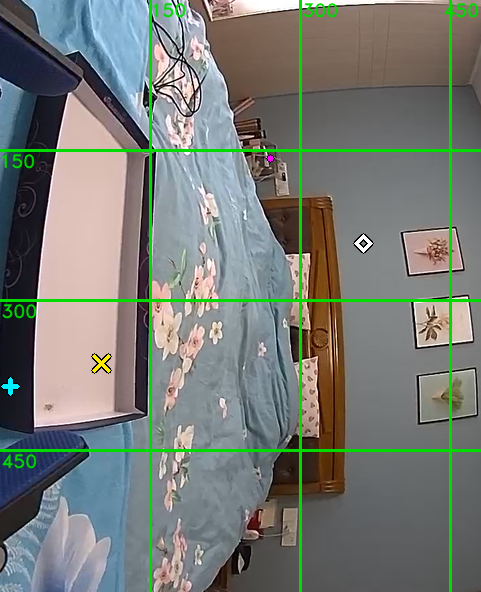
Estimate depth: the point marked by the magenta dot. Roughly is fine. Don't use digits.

two hundred seventy-six centimetres

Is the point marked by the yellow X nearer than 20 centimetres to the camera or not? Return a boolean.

false

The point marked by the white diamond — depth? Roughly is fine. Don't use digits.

two hundred fifty-three centimetres

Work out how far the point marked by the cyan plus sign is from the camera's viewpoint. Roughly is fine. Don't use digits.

twenty-three centimetres

